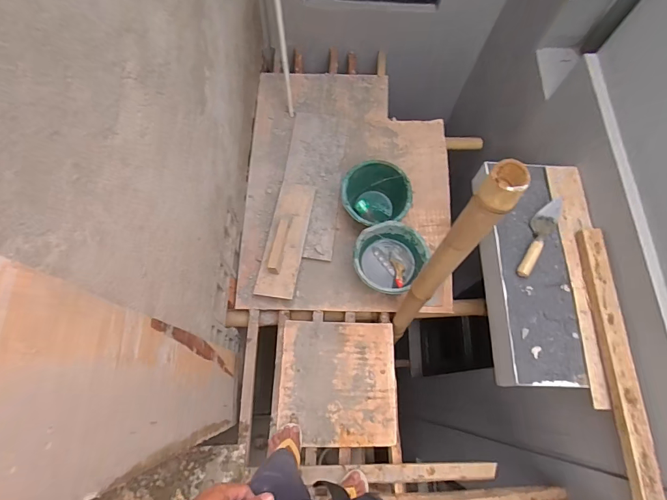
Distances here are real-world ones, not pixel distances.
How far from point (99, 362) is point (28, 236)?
0.200 meters

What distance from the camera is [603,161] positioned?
1140mm

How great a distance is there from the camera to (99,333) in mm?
507

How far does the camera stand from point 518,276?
1108 mm

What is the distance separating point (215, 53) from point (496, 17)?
1.371 m

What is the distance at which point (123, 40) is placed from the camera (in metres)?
0.578

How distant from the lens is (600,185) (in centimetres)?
115.7

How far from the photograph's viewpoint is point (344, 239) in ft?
5.115

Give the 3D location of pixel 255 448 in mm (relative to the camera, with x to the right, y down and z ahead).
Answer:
(-270, 681, 1299)

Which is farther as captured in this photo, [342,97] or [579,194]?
[342,97]

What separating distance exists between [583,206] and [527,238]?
0.689 ft

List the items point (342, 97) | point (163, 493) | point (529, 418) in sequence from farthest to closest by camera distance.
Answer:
point (342, 97) > point (529, 418) > point (163, 493)

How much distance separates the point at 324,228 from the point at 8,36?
3.994 ft

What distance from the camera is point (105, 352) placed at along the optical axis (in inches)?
20.41

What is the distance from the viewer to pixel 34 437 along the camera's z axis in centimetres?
38.8

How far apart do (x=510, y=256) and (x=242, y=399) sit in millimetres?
1005

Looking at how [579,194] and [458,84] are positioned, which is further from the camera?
[458,84]

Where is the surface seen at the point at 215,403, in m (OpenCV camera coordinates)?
(-0.344, 0.448, 1.101)

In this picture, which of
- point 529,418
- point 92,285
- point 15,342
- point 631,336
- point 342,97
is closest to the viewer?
point 15,342

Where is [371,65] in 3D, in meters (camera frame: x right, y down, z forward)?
(0.199, -0.964, 1.975)

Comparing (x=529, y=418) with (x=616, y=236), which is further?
(x=529, y=418)

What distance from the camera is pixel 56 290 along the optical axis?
0.426m

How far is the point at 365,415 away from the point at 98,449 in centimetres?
97.5
